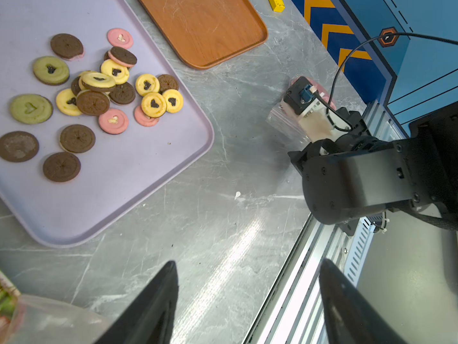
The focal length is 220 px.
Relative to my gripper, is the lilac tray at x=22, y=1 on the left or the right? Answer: Left
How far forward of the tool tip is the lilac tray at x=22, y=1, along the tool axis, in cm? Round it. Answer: 24 cm
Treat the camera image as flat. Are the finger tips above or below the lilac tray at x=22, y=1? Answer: Below
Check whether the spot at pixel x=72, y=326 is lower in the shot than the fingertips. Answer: Yes
